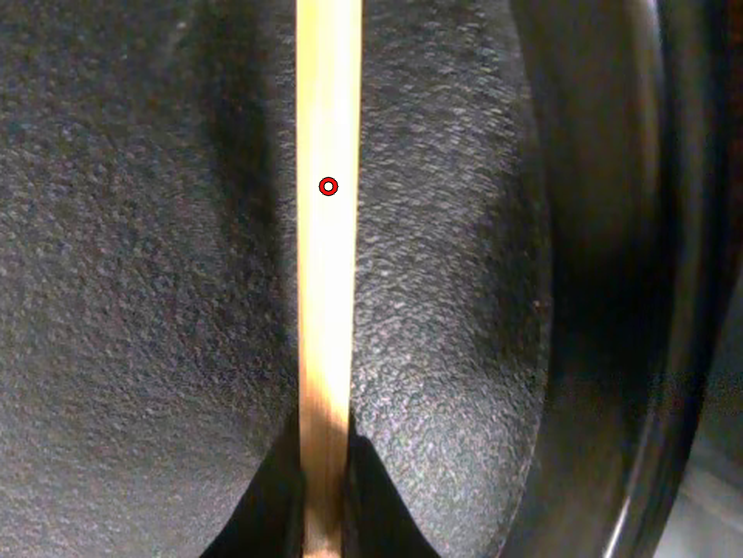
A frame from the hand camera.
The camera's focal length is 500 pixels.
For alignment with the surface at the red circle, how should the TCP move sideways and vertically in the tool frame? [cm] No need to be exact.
Aiming the tool tip at the surface at the red circle without moving forward requires 0 centimetres right and 5 centimetres up.
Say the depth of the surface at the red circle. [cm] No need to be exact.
The z-distance from the camera to the surface at the red circle is 7 centimetres.
